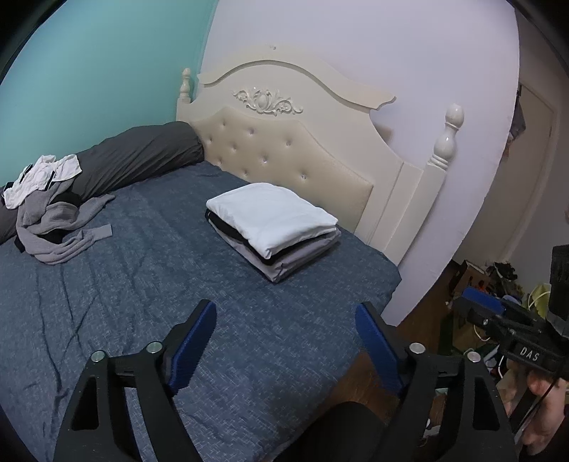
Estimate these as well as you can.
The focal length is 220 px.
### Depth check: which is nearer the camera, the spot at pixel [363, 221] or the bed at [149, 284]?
Depth-wise, of the spot at pixel [363, 221] and the bed at [149, 284], the nearer is the bed at [149, 284].

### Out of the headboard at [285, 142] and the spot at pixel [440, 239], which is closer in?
For the headboard at [285, 142] versus the spot at pixel [440, 239], closer to the camera is the spot at pixel [440, 239].

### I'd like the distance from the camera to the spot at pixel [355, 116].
By my estimate, the spot at pixel [355, 116] is 22.4in from the camera.

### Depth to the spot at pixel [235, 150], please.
The camera sees the spot at pixel [235, 150] at a depth of 34.4in.

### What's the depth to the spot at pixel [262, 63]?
The distance from the camera to the spot at pixel [262, 63] is 23.8in.

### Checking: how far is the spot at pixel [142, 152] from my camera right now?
The distance from the camera to the spot at pixel [142, 152] is 31.0in.

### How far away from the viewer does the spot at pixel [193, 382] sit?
Relative to the camera, the spot at pixel [193, 382] sits at a depth of 11.7in.

